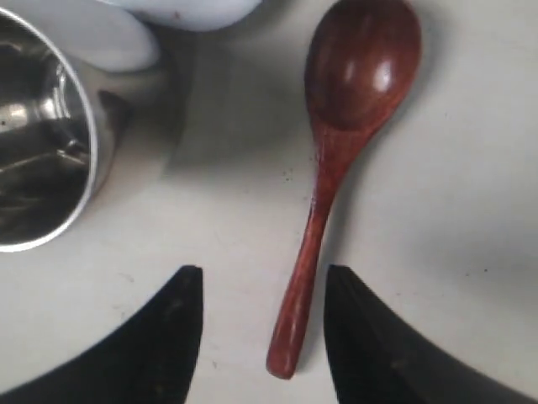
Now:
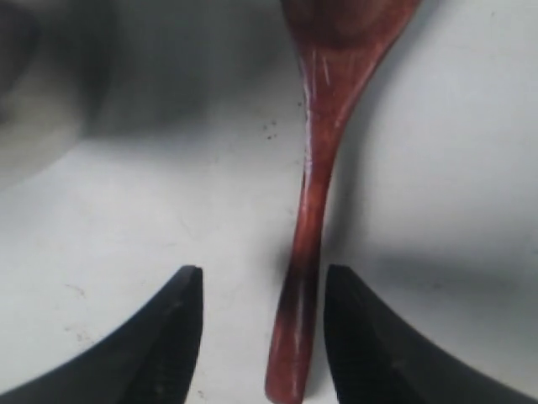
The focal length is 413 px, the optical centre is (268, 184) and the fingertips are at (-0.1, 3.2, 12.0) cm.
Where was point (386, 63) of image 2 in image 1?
[373, 139]
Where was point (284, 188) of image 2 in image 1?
[294, 216]
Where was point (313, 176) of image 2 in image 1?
[316, 211]
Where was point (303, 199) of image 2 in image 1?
[308, 226]
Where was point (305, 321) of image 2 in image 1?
[301, 313]
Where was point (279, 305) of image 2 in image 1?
[283, 300]
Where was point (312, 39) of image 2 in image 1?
[324, 121]
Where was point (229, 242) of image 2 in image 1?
[249, 253]
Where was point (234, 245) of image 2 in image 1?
[254, 255]
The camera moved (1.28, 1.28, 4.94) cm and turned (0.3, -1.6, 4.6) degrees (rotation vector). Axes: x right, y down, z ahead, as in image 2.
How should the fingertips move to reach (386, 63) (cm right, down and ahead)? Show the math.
Same point in image 1: (373, 139)
Lens distortion: small
Without the rotation = (373, 139) rotated by (-0.3, 1.6, -4.6) degrees = (381, 132)
Shift in y = 132 - 63 = 69 px
Pixels from centre = 132 - 184 = -52 px
Depth = (focal length × move down - pixels from centre × move ahead) / shift = (413 × 1.28 - (-52) × 4.94) / 69 = (528.64 - (-256.88)) / 69 = 785.52 / 69 = 11.4 cm
Right of the camera = (x - centre x) × depth / focal length = (386 - 268) × 11.4 / 413 = 3.3 cm
Down from the camera = (y - centre y) × depth / focal length = (63 - 184) × 11.4 / 413 = -3.3 cm
From the fingertips = (right, down, depth) - fingertips = (3.3, -3.3, 11.4) - (-0.1, 3.2, 12.0) = (3.4, -6.5, -0.6) cm
Between the fingers? no
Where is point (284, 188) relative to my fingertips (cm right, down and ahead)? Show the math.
Same point in image 1: (294, 216)
Lens distortion: small
Without the rotation = (294, 216) rotated by (-0.3, 1.6, -4.6) degrees = (308, 216)
Shift in y = 216 - 188 = 28 px
Pixels from centre = 216 - 184 = 32 px
Depth = (focal length × move down - pixels from centre × move ahead) / shift = (413 × 1.28 - 32 × 4.94) / 28 = (528.64 - 158.08) / 28 = 370.56 / 28 = 13.2 cm
Right of the camera = (x - centre x) × depth / focal length = (284 - 268) × 13.2 / 413 = 0.5 cm
Down from the camera = (y - centre y) × depth / focal length = (188 - 184) × 13.2 / 413 = 0.1 cm
From the fingertips = (right, down, depth) - fingertips = (0.5, 0.1, 13.2) - (-0.1, 3.2, 12.0) = (0.6, -3.1, 1.2) cm
Between the fingers? no
